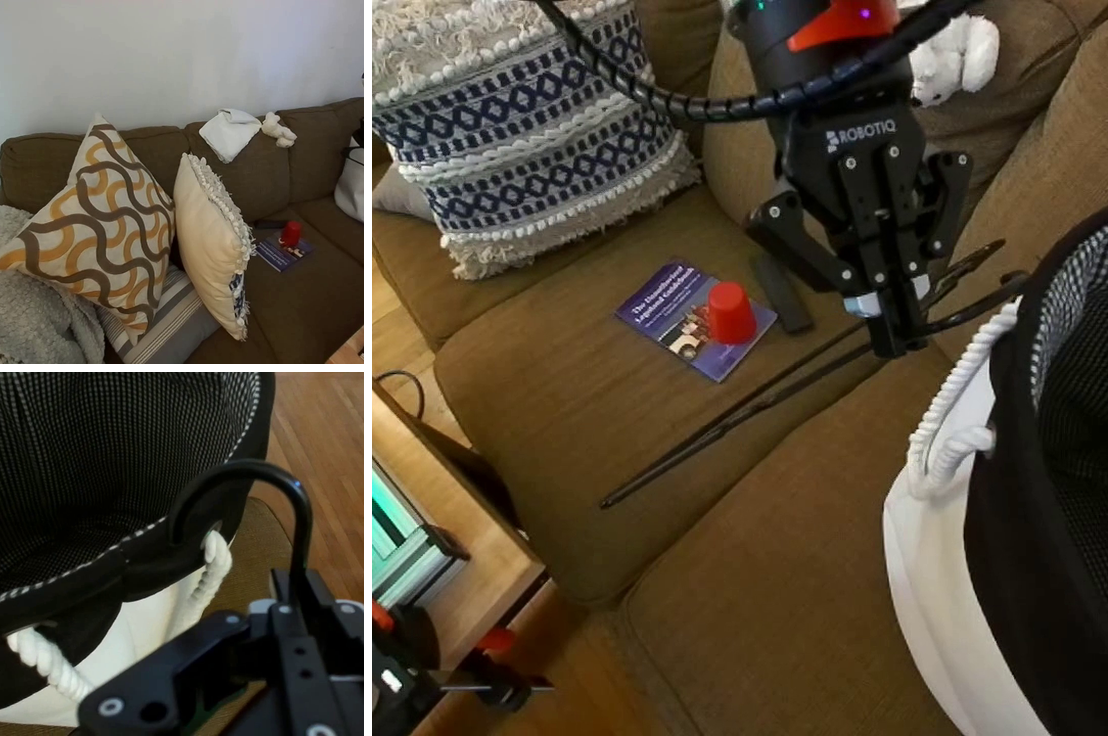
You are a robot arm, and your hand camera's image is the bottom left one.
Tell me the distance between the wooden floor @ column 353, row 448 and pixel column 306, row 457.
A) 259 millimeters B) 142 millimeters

A

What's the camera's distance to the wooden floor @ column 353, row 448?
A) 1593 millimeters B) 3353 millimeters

A

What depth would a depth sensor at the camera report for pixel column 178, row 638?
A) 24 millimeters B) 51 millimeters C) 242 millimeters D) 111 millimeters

D

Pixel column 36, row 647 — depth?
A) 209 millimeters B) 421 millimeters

A

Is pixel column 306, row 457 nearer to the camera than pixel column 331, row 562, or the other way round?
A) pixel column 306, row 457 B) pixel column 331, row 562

B

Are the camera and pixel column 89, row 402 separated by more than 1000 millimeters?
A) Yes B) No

B

